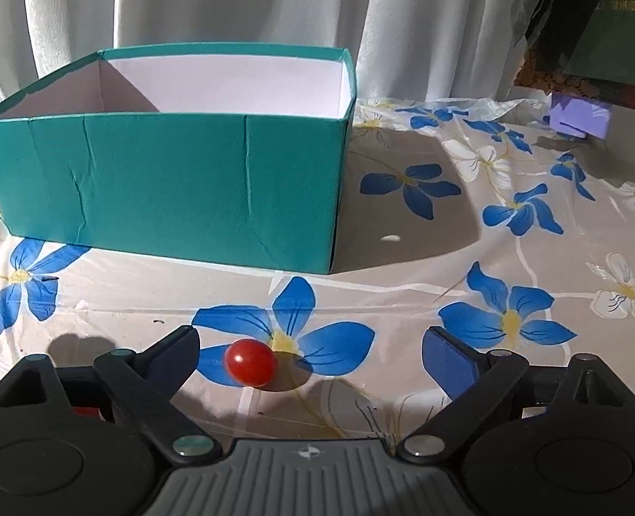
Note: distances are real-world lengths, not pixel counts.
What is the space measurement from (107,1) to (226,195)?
1.302 ft

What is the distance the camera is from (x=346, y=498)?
0.047m

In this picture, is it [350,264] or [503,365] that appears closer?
[503,365]

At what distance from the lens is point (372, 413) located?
0.191 m

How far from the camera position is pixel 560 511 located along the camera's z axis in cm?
3.8

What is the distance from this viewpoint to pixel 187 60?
1.174ft

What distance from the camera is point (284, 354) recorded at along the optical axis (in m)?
0.216

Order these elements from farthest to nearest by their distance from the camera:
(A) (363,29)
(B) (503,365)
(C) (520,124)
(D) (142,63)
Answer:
(C) (520,124) > (A) (363,29) > (D) (142,63) > (B) (503,365)

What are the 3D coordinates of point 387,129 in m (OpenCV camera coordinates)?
(0.087, -0.157, 0.457)

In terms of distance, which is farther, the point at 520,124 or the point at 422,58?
the point at 520,124

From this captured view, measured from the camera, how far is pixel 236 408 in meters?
0.188

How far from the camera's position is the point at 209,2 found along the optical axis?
418 mm

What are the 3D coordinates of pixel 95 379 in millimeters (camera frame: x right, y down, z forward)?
(-50, 28, 76)

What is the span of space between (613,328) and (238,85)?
41.5 cm

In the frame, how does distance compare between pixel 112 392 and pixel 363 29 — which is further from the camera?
pixel 363 29

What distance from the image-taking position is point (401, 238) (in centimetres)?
30.1

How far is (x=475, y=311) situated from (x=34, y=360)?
0.246 m

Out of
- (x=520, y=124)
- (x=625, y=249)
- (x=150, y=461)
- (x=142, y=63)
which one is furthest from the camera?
(x=520, y=124)

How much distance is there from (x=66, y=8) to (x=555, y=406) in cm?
59.3

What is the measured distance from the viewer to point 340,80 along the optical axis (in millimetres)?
365

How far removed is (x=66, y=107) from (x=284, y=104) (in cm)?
23.5

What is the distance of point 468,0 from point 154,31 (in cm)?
43.6

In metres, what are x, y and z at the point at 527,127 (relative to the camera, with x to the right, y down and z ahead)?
(0.338, -0.204, 0.540)
